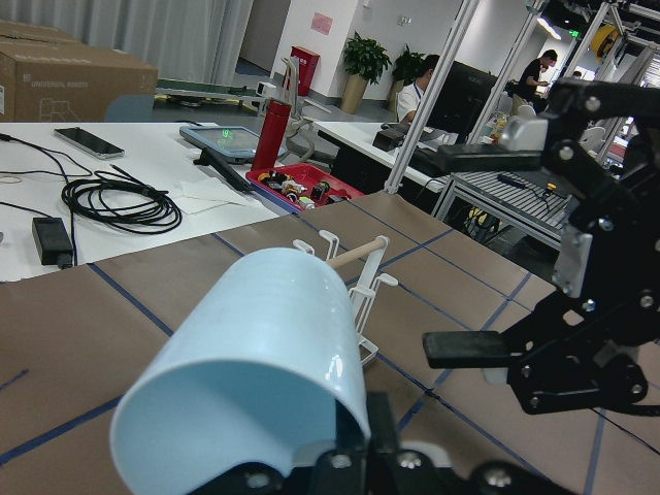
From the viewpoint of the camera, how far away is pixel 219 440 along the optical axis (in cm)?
16.5

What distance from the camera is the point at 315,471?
0.111 metres

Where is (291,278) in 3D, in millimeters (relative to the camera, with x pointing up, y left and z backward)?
(-11, 15, -165)

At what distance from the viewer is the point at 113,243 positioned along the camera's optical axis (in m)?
0.873

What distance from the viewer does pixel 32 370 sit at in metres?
0.503

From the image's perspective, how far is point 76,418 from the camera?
18.72 inches

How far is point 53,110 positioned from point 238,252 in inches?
91.40

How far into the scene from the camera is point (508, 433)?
0.678 meters

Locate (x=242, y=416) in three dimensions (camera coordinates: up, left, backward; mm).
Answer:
(-61, 33, -172)

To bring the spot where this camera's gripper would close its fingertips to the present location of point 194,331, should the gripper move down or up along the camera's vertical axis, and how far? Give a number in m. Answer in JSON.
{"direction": "up", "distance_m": 0.034}

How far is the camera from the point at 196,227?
102.6 centimetres

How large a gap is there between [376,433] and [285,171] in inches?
52.28

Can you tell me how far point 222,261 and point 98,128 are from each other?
74.4 cm

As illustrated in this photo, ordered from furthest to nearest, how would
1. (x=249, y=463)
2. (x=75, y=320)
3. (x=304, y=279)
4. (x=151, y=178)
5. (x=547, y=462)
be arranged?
(x=151, y=178) → (x=547, y=462) → (x=75, y=320) → (x=304, y=279) → (x=249, y=463)

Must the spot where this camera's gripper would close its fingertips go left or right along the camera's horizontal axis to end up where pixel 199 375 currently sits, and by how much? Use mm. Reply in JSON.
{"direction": "left", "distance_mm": 60}

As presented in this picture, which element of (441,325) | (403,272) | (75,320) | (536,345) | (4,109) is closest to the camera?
(536,345)

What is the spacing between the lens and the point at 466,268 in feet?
3.717

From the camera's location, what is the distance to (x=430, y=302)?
36.73 inches

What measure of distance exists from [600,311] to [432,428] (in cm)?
46.7

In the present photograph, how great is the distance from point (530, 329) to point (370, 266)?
42.0cm

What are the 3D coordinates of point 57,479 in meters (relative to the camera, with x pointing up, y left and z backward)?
(-0.205, 0.245, -0.418)

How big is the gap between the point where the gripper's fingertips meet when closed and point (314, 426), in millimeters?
24

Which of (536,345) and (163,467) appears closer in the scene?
(163,467)

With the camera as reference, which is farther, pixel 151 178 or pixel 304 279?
pixel 151 178

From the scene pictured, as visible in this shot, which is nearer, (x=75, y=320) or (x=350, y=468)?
(x=350, y=468)

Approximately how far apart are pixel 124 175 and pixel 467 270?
828 mm

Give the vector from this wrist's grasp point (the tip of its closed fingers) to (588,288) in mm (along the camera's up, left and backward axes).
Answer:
(40, -101, -51)
